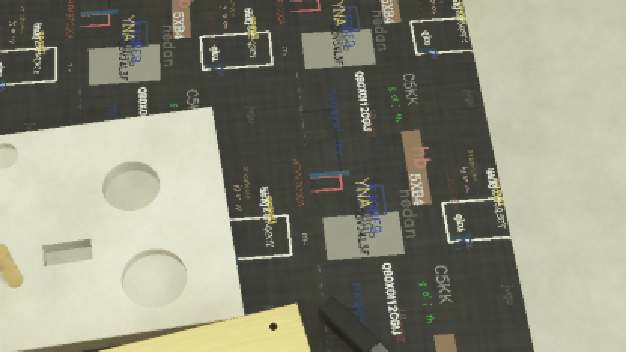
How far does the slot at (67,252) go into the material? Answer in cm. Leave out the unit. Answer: 1
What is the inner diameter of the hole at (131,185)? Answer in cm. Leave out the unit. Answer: 4
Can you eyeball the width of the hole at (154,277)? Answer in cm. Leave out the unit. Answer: 4
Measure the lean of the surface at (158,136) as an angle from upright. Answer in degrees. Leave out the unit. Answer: 90
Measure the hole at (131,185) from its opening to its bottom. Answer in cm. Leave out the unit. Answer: 1
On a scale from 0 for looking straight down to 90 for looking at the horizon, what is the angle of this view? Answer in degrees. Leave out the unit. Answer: 32
